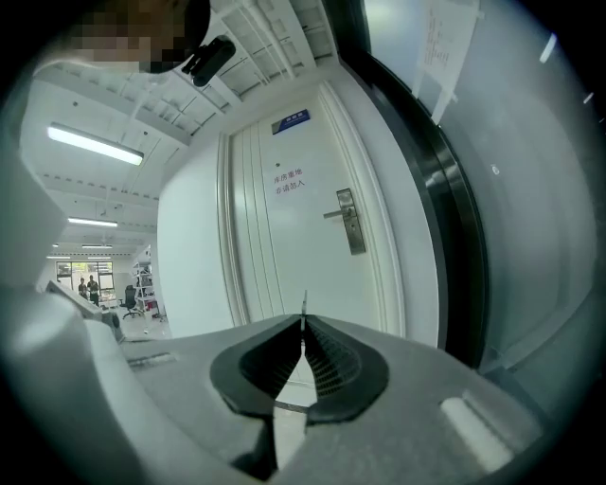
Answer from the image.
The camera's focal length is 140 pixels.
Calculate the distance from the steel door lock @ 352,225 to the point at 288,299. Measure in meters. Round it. Around 0.53 meters.
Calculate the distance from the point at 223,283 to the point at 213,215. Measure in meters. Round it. Around 0.50 meters.
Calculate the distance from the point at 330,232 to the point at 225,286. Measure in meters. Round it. Around 0.76 meters.
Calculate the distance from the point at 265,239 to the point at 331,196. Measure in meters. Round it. Around 0.45 meters.
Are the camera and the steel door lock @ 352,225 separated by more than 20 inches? Yep
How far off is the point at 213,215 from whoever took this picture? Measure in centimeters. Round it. Roughly 95 centimeters.
